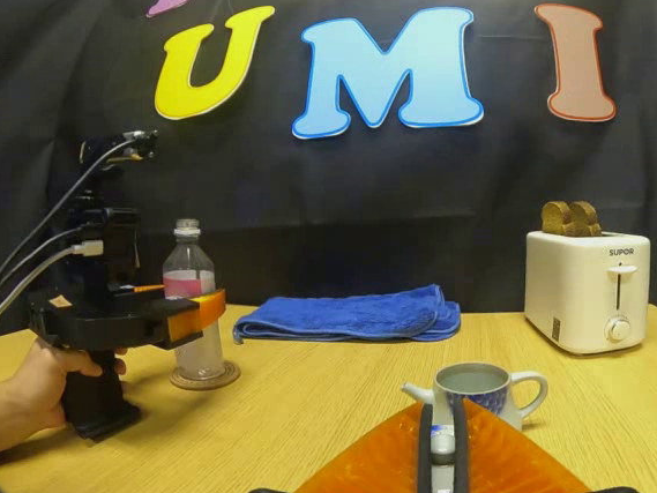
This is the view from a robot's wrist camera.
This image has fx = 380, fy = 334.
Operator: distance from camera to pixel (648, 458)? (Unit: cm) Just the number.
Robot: 14.9
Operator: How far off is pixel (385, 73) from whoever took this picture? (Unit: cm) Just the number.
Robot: 61.0
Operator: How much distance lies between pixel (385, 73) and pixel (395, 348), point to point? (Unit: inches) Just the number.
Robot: 21.1
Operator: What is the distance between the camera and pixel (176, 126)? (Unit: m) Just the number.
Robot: 0.739
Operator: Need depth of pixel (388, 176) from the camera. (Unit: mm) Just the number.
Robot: 621
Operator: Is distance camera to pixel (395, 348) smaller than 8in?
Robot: No.
